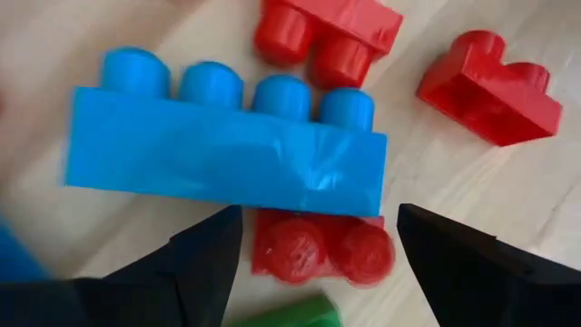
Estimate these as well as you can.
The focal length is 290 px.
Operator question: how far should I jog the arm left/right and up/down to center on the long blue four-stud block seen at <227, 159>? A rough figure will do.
37 millimeters to the left, 16 millimeters up
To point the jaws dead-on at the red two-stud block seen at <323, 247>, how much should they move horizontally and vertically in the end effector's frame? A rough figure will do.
3 millimeters to the right, 22 millimeters down
